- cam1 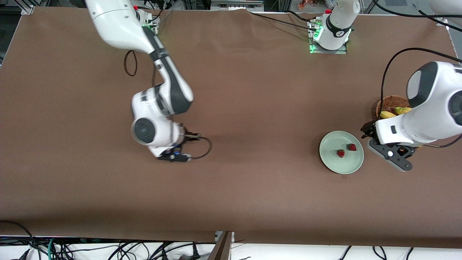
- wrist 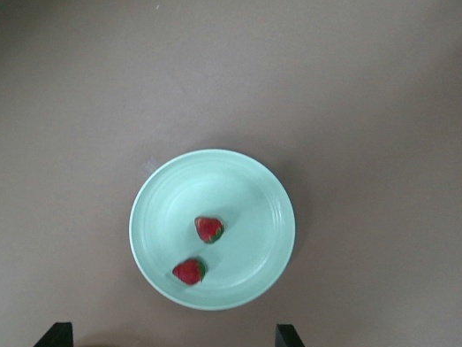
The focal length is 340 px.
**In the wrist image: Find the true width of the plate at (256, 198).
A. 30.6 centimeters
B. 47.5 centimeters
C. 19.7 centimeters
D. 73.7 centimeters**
C

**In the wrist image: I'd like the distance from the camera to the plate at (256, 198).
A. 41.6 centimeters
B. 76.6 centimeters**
A

